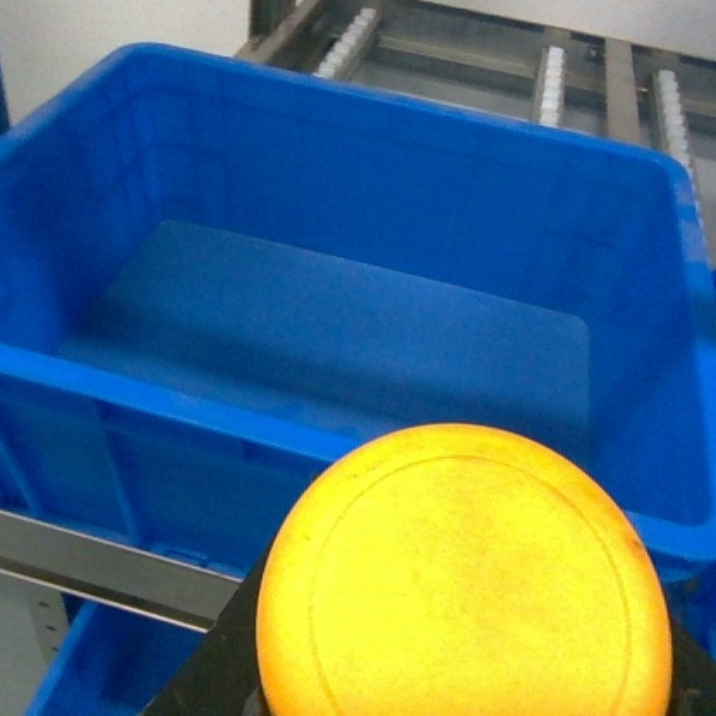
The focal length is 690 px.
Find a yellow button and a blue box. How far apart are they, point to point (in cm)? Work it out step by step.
Yellow button: at (462, 596), depth ≈ 6.6 cm
Blue box: at (218, 270), depth ≈ 58.2 cm
Gap across the image ≈ 16.0 cm
Depth gap = 58.2 - 6.6 = 51.6 cm
Distance = √(gap across the image² + depth gap²) = √(16.0² + 51.6²) = 54.0 cm
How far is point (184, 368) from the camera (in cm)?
51.2
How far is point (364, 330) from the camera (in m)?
0.555
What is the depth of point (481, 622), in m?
0.065
